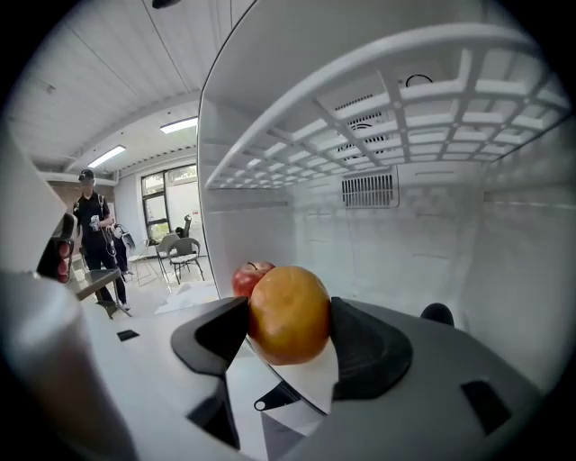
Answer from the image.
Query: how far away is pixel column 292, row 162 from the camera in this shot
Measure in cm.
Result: ~12.8 cm.
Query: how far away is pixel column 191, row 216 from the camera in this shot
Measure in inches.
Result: ~124.0 in.
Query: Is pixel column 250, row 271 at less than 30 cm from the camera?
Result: Yes.
